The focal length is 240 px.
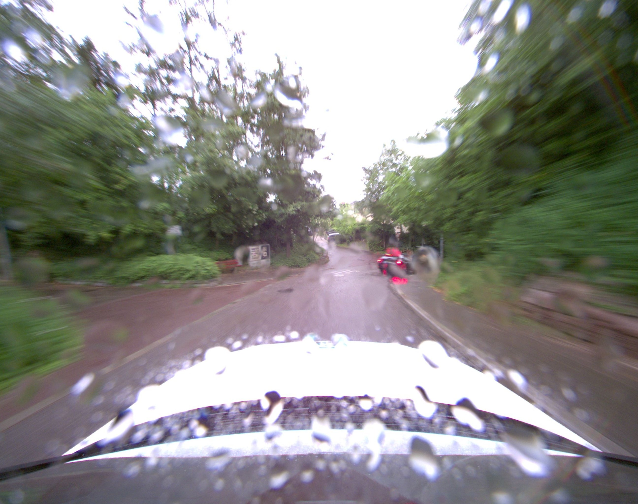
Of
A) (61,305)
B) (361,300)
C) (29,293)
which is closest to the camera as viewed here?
(29,293)

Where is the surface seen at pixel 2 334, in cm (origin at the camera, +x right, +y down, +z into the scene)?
(-392, 101, 291)

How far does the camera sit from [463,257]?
811cm

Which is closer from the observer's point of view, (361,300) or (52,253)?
(361,300)

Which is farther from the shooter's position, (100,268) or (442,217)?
(100,268)

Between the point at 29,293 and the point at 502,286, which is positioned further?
the point at 502,286

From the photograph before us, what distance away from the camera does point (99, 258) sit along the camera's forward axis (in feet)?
39.1

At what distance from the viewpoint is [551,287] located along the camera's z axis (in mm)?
3904

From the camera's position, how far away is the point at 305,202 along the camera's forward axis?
15803 millimetres

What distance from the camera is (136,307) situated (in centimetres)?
712

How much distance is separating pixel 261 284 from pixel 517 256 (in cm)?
922

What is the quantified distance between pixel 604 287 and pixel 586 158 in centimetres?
239

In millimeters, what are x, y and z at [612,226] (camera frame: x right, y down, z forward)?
(3813, -317, 3145)

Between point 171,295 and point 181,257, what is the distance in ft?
16.4

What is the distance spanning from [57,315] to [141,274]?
7.92m

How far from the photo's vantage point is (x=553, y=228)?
157 inches

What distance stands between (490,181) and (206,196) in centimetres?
1215

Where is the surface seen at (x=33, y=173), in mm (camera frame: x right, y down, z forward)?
(-5887, -1550, 4843)

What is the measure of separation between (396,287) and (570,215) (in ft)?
20.6

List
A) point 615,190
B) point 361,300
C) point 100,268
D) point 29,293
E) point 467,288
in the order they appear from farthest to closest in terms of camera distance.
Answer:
1. point 100,268
2. point 361,300
3. point 467,288
4. point 29,293
5. point 615,190

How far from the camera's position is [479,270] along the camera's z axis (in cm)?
587

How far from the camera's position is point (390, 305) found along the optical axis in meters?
6.73

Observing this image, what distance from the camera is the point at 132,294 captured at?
924 cm
